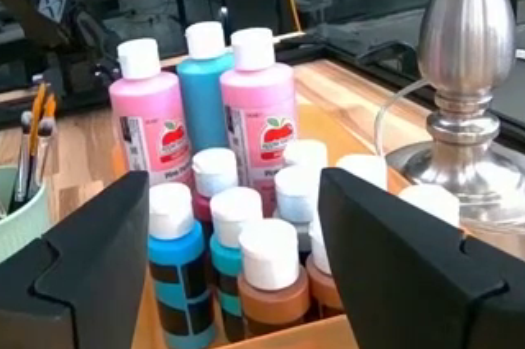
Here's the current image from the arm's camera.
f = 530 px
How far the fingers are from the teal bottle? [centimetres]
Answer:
28.2 cm.
